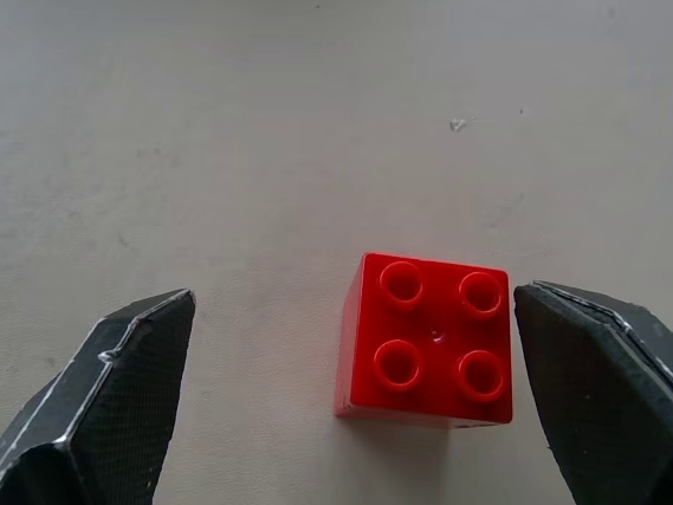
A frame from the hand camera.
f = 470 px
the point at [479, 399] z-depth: 8.9cm
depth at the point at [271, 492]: 10.7cm
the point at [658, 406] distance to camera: 6.1cm
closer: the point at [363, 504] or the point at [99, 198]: The point at [363, 504]
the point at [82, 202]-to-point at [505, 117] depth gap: 3.0cm
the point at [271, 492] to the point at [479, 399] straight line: 5.4cm
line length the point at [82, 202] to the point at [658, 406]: 14.0cm
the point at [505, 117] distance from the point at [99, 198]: 13.4cm
